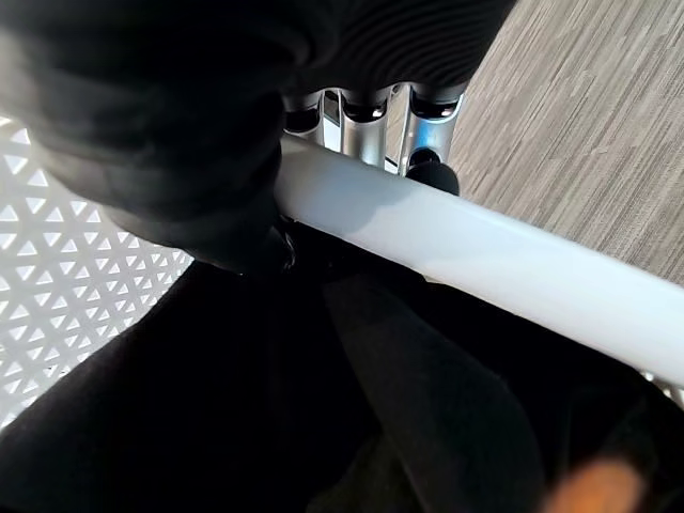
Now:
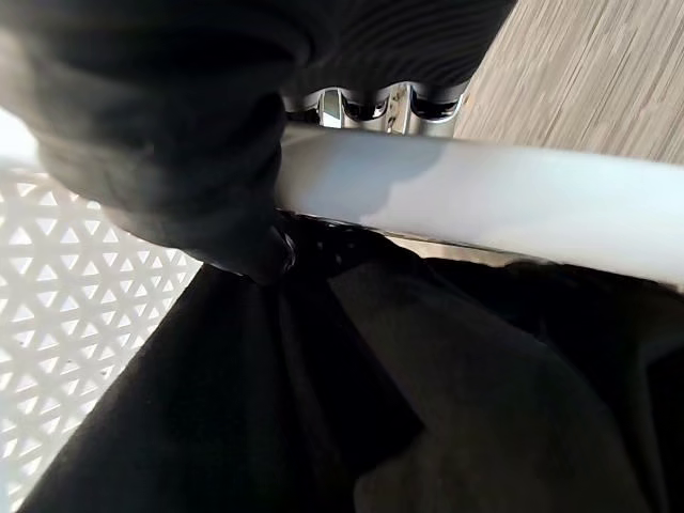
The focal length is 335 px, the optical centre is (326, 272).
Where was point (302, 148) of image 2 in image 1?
moved
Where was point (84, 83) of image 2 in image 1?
on the gripper
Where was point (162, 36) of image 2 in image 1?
on the gripper
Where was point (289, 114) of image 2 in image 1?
on the gripper
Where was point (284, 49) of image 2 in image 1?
on the gripper
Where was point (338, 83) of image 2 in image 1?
on the gripper
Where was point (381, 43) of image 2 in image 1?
on the gripper
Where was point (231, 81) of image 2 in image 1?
on the gripper
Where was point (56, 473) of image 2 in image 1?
on the gripper
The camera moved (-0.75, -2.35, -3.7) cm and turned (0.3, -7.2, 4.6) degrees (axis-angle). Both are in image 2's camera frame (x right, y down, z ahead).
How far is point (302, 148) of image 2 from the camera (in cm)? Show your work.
In image 1: it moved, so can't triangulate
Depth by eye ≈ 9.4 cm
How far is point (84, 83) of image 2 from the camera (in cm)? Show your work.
In image 1: it moves with the camera, so can't triangulate
Depth by eye ≈ 4.4 cm
